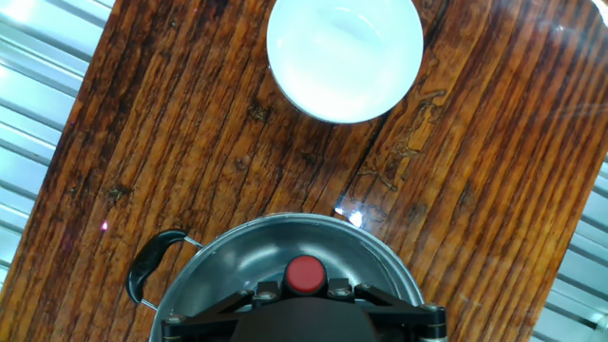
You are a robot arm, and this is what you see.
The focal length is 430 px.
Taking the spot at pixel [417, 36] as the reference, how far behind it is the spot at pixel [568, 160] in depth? about 10.6 centimetres
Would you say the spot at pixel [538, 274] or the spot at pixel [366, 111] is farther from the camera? the spot at pixel [538, 274]
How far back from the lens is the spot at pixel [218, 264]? about 45.1 centimetres
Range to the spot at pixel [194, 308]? about 44.8 centimetres
